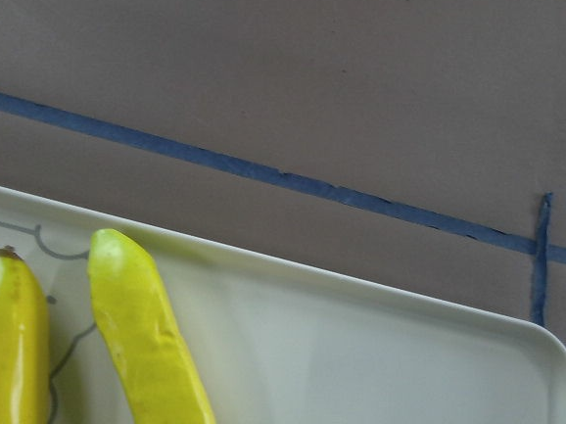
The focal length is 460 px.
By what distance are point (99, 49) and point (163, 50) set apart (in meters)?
0.04

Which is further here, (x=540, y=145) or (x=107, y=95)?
(x=540, y=145)

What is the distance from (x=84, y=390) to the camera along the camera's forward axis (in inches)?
8.26

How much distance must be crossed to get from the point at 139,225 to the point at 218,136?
68mm

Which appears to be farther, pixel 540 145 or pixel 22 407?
pixel 540 145

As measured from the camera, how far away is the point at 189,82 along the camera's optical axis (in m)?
0.26

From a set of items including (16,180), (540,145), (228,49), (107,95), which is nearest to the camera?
(16,180)

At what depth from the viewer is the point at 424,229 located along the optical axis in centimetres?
26.5

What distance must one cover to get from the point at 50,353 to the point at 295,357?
0.12 metres

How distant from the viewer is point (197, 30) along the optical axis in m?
0.28

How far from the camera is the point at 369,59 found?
0.29 meters

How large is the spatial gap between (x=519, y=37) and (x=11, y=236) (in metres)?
0.34

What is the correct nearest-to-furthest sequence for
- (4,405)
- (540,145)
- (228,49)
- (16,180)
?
(4,405) < (16,180) < (228,49) < (540,145)

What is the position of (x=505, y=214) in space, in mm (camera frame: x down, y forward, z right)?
(2, 277, 136)

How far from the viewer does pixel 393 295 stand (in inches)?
9.54

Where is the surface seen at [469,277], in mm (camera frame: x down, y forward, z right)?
(38, 261, 107)

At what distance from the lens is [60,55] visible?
25.4 cm

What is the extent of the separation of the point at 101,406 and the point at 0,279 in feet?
0.24

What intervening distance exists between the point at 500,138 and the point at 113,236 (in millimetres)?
241

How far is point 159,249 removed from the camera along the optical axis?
9.11 inches

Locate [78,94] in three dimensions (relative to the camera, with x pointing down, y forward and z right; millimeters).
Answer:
(-65, 250, -112)

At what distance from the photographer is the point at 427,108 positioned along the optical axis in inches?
11.37

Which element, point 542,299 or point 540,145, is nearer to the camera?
point 542,299
